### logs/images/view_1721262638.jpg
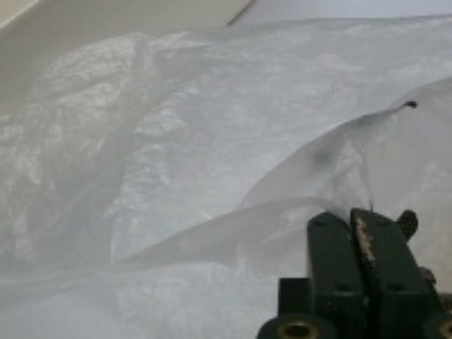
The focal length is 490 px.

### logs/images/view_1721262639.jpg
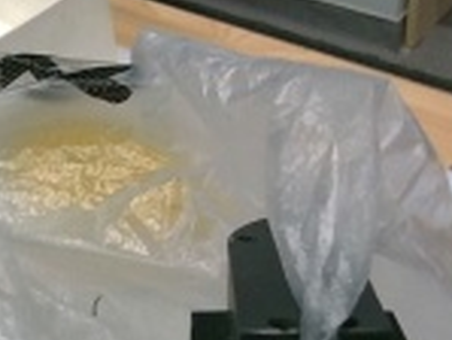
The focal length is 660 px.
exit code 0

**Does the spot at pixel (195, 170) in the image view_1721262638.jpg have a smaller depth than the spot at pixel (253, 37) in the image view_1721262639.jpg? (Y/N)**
Y

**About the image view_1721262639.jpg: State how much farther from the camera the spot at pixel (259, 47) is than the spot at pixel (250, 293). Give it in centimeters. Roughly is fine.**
Approximately 47 cm

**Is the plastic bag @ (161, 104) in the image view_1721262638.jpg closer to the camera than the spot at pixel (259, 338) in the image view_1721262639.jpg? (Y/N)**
N

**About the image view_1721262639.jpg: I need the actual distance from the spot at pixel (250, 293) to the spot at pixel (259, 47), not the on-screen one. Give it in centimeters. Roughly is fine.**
Approximately 48 cm

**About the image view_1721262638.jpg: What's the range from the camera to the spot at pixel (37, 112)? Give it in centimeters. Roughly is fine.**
Approximately 25 cm

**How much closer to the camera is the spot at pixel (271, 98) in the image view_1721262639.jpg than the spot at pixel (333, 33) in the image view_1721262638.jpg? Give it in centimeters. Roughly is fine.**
14 cm

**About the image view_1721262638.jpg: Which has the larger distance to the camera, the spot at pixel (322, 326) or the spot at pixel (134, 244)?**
The spot at pixel (134, 244)

